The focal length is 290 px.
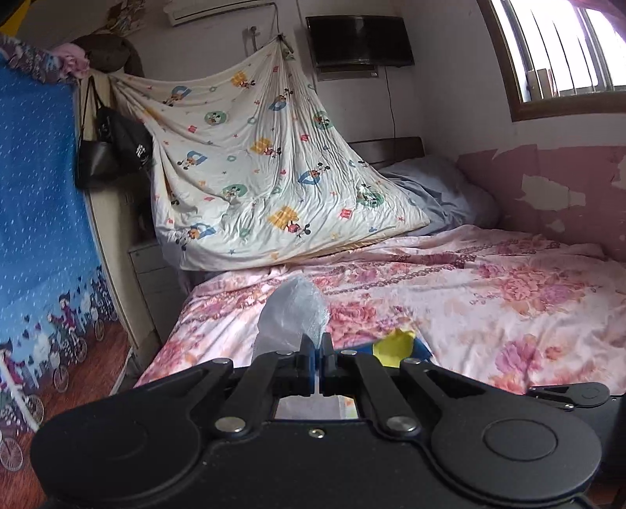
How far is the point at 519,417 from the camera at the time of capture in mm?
51

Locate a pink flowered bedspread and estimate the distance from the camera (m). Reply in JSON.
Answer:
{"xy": [490, 282], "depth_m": 0.818}

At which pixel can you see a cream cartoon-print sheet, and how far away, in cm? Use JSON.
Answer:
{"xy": [250, 164], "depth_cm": 152.7}

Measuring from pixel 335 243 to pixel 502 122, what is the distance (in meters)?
1.10

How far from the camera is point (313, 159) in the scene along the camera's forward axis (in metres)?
1.50

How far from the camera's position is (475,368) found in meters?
0.51

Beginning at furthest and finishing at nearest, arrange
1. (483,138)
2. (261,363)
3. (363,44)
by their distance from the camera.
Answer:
(363,44)
(483,138)
(261,363)

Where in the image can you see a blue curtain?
(40, 188)

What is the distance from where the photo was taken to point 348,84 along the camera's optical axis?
5.899 feet

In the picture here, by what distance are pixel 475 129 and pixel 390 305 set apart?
1286mm

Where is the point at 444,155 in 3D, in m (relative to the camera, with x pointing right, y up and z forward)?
(0.876, 0.767, 1.760)

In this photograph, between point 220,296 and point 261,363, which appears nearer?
point 261,363

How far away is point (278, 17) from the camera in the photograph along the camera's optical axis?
5.140ft

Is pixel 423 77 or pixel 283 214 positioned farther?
pixel 423 77

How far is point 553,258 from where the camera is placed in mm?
826

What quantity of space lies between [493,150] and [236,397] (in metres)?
1.71

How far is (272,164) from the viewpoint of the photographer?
4.993 feet

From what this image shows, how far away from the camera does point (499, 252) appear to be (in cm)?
100.2

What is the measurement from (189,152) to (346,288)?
117.8 cm

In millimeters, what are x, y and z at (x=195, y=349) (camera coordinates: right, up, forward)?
(-335, -228, 730)

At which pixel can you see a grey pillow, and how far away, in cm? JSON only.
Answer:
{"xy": [438, 188], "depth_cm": 140.8}
